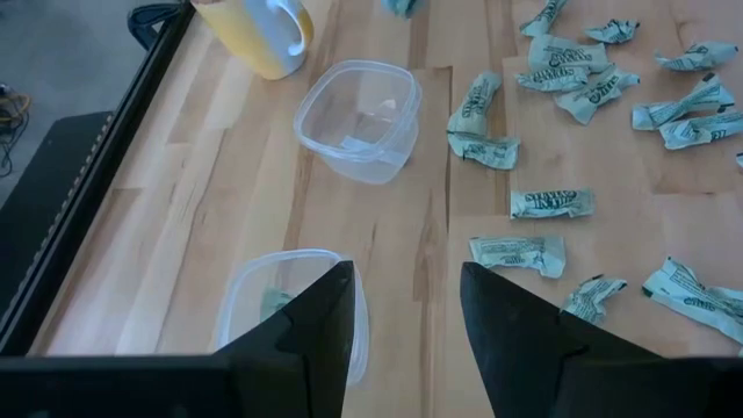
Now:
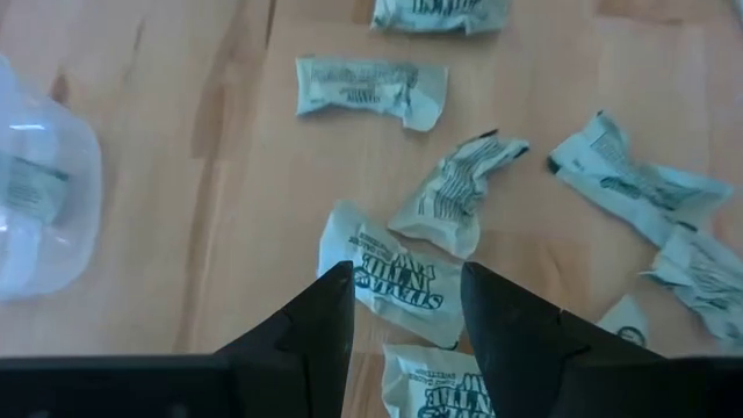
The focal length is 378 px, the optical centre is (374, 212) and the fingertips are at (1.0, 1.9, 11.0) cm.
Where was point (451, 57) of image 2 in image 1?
[562, 230]
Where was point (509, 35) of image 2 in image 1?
[597, 214]
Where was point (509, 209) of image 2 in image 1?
[624, 323]
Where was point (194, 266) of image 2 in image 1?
[424, 368]
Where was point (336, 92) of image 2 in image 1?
[498, 259]
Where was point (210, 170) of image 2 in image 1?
[425, 308]
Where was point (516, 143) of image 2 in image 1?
[617, 281]
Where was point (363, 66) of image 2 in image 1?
[512, 242]
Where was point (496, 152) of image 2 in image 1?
[605, 287]
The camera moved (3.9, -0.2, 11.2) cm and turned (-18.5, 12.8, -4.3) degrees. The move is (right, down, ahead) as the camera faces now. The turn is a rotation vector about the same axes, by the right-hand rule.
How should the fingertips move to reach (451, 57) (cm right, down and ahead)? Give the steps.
Same point in image 1: (562, 230)
Lens distortion: small
With the camera's turn undone = (562, 230) rotated by (18.5, -12.8, 4.3) degrees = (472, 119)
Shift in y = 119 − 57 = 62 px
Pixels from centre = 119 − 212 = -93 px
Depth = (focal length × move down − pixels from centre × move ahead) / shift = (378 × (-0.2) − (-93) × 11.2) / 62 = (-75.6 − (-1041.6)) / 62 = 966 / 62 = 15.6 cm
Right of the camera = (x − centre x) × depth / focal length = (451 − 374) × 15.6 / 378 = 3.2 cm
Down from the camera = (y − centre y) × depth / focal length = (57 − 212) × 15.6 / 378 = -6.4 cm
Offset = (right, down, depth) − fingertips = (3.2, -6.4, 15.6) − (1.0, 1.9, 11.0) = (2.2, -8.3, 4.6) cm
Would the fingertips close on that exact spot? no
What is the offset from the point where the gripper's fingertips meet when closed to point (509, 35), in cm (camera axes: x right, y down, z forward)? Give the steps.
Same point in image 1: (597, 214)
Lens distortion: small
With the camera's turn undone = (597, 214) rotated by (18.5, -12.8, 4.3) degrees = (505, 107)
Shift in y = 107 − 35 = 72 px
Pixels from centre = 107 − 212 = -105 px
Depth = (focal length × move down − pixels from centre × move ahead) / shift = (378 × (-0.2) − (-105) × 11.2) / 72 = (-75.6 − (-1176)) / 72 = 1100.4 / 72 = 15.3 cm
Right of the camera = (x − centre x) × depth / focal length = (509 − 374) × 15.3 / 378 = 5.5 cm
Down from the camera = (y − centre y) × depth / focal length = (35 − 212) × 15.3 / 378 = -7.2 cm
Offset = (right, down, depth) − fingertips = (5.5, -7.2, 15.3) − (1.0, 1.9, 11.0) = (4.5, -9.1, 4.3) cm
Would the fingertips close on that exact spot? no
